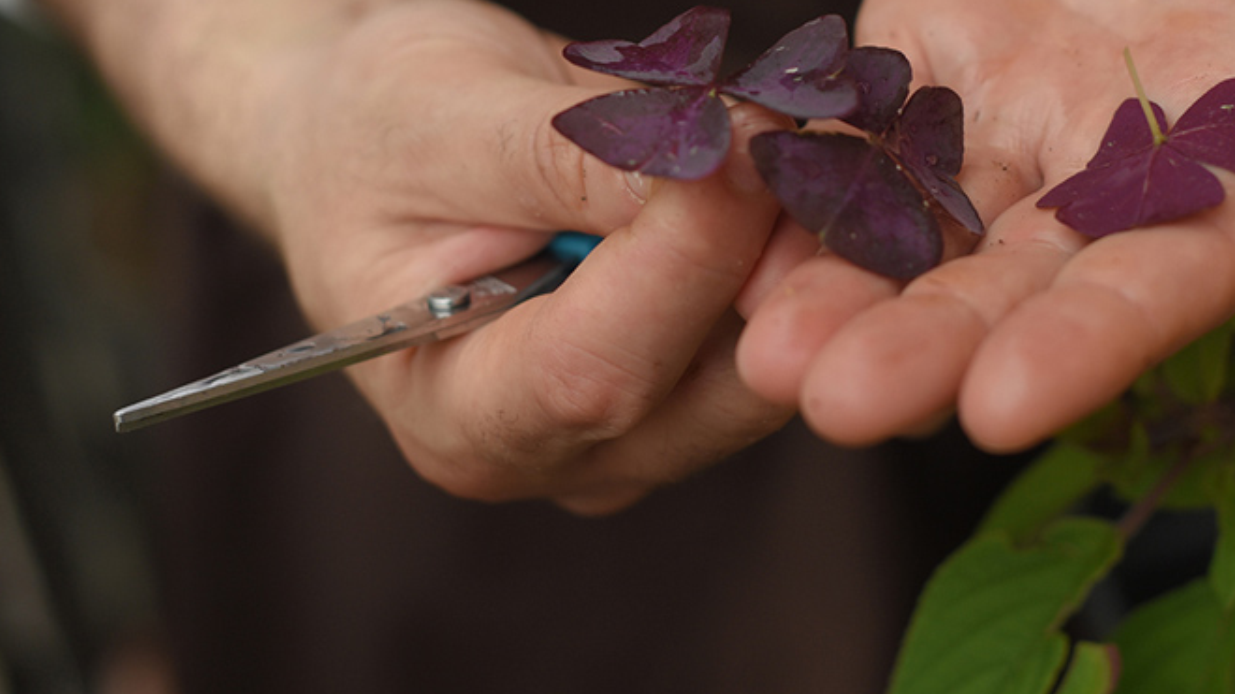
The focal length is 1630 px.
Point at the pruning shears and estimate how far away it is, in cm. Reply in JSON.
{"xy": [373, 333], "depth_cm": 27.5}
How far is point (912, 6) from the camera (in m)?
0.326
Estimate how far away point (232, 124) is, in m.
0.363
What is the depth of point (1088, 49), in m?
0.309
